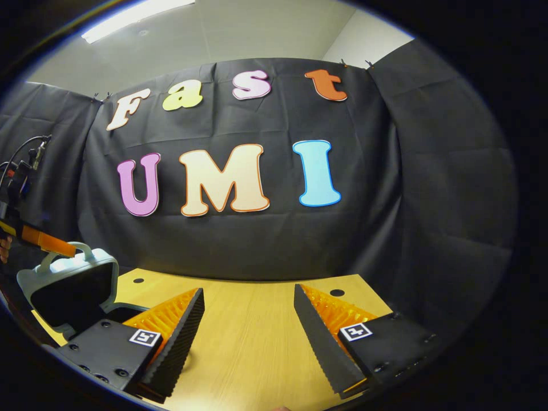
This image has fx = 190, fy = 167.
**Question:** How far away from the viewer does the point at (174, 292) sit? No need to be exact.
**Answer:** It's about 56 cm away.

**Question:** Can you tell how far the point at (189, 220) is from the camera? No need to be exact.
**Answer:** The depth is 69 cm.

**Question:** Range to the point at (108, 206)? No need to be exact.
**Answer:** 66 cm from the camera.

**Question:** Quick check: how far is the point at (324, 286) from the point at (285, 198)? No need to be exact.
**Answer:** Just about 43 cm.

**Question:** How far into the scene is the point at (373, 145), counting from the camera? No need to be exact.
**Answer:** Maybe 71 cm.

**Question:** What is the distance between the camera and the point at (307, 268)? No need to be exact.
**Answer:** Looks like 71 cm.

